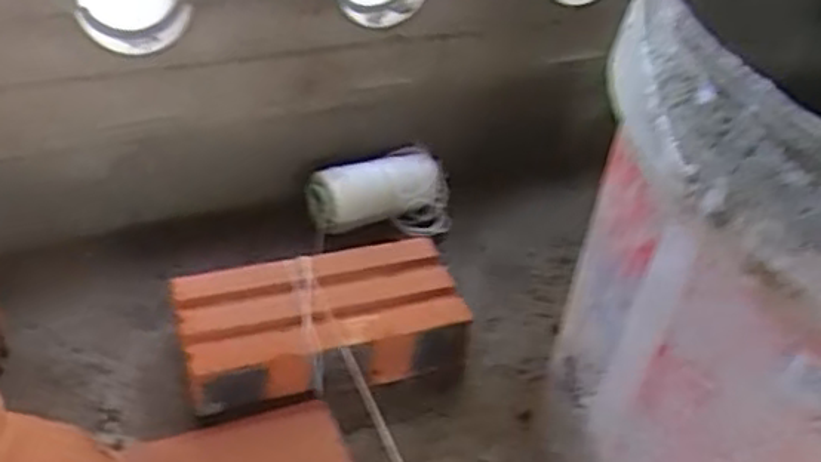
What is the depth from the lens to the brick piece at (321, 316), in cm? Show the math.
Edge pixels: (181, 348), (462, 299)
True size parallel to the image plane: about 20.7 cm
Apparent size = sqrt((462 - 181)^2 + (348 - 299)^2) = 285 px
Focal length: about 860 px
Depth = focal length * true size / apparent size = 860 * 20.7 / 285 = 62.5 cm
